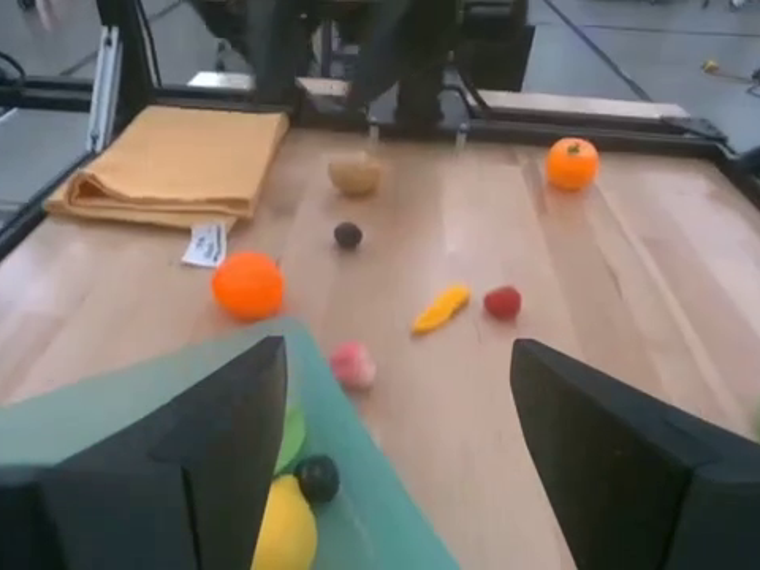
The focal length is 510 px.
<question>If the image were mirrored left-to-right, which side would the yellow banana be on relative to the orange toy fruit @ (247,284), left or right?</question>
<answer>left</answer>
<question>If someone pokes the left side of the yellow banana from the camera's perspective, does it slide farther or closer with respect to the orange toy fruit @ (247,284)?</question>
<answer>farther</answer>
